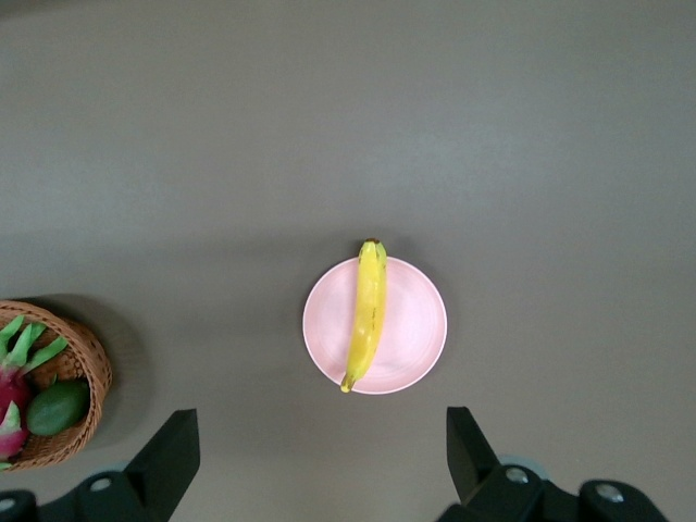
Operator: How big is the gap between the gripper tips and the yellow banana located at (x=371, y=298), in millimeters? Format: JSON
Robot: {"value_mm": 370}
Operator: How big is the gap between the gripper tips and the pink plate located at (x=414, y=332), in millimeters? Format: JSON
Robot: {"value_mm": 443}
